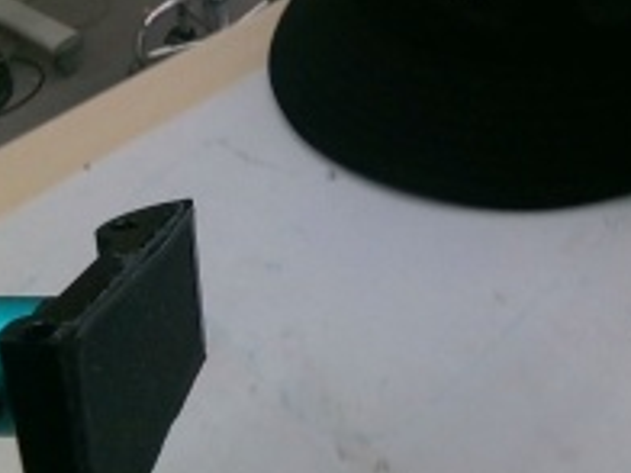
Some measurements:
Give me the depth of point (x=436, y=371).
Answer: 26.2cm
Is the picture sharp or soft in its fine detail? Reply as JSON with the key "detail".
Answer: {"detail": "soft"}
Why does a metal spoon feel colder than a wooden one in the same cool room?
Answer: Metal conducts heat away from your hand faster than wood does.
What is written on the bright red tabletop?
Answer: The tabletop is whitish, with no visible writing.
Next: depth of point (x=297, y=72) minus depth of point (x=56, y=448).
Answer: 29.4cm
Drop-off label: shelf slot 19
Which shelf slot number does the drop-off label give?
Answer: Slot 19
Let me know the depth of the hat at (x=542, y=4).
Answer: 28.4cm
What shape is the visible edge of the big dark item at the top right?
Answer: Its visible edge is a smooth, rounded curve.
